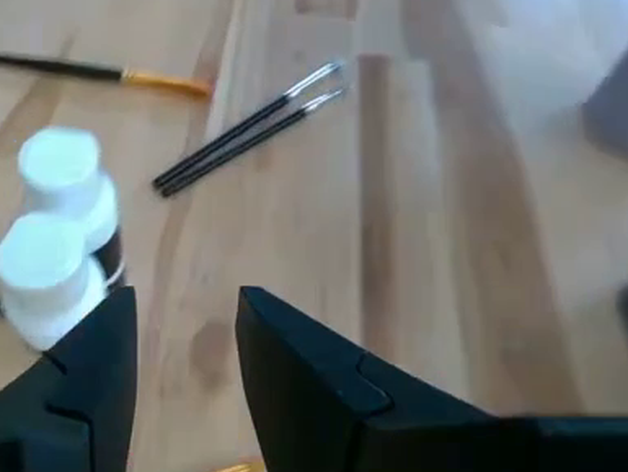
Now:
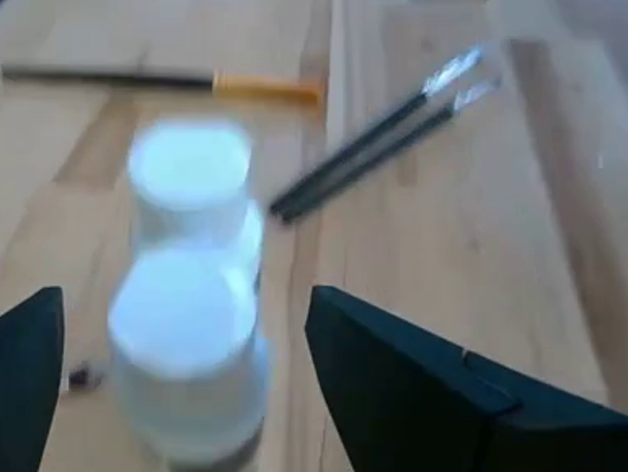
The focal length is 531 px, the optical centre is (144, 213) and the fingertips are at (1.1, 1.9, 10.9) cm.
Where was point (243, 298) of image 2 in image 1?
[79, 253]
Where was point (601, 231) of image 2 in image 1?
[388, 212]
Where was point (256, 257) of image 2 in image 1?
[111, 225]
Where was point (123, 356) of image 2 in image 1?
[7, 288]
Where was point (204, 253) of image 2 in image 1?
[61, 223]
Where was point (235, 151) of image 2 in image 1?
[90, 151]
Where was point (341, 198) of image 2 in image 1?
[210, 178]
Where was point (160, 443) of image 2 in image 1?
[32, 339]
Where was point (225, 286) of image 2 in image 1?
[65, 245]
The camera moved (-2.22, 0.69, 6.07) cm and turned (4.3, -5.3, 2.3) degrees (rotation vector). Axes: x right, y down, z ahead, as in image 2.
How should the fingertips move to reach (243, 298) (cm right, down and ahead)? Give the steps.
Match in image 1: (79, 253)
Lens distortion: small
With the camera's turn undone = (79, 253) rotated by (-4.3, 5.3, -2.3) degrees = (131, 295)
Disparity in x = 131 - 243 = -112 px
Pixels from centre = 131 - 144 = -13 px
Depth = (focal length · move right - pixels from centre · move ahead) / disparity = (531 · (-2.22) - (-13) · 6.07) / (-112) = (-1178.82 - (-78.91)) / (-112) = -1099.91 / (-112) = 9.8 cm
Right of the camera = (x - centre x) · depth / focal length = (243 - 144) · 9.8 / 531 = 1.8 cm
Down from the camera = (y - centre y) · depth / focal length = (298 - 213) · 9.8 / 531 = 1.6 cm
From the fingertips = (right, down, depth) - fingertips = (1.8, 1.6, 9.8) - (1.1, 1.9, 10.9) = (0.7, -0.3, -1.1) cm
Between the fingers? yes
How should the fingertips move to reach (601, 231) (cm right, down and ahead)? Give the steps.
Match in image 1: (388, 212)
Lens distortion: small
With the camera's turn undone = (388, 212) rotated by (-4.3, 5.3, -2.3) degrees = (451, 242)
Disparity in x = 451 - 601 = -150 px
Pixels from centre = 451 - 144 = 307 px
Depth = (focal length · move right - pixels from centre · move ahead) / disparity = (531 · (-2.22) - 307 · 6.07) / (-150) = (-1178.82 - 1863.49) / (-150) = -3042.31 / (-150) = 20.3 cm
Right of the camera ≈ 17.7 cm
Down from the camera ≈ 0.7 cm
From the fingertips = (right, down, depth) - fingertips = (17.7, 0.7, 20.3) - (1.1, 1.9, 10.9) = (16.6, -1.2, 9.4) cm
Between the fingers? no
